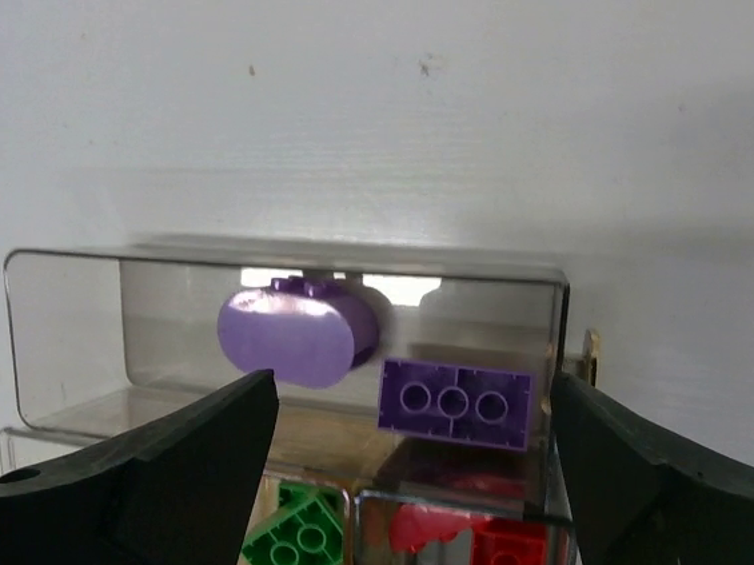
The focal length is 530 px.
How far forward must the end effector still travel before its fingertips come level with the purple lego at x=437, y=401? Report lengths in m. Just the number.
0.031
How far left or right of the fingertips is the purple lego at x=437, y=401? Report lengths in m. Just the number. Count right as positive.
0.008
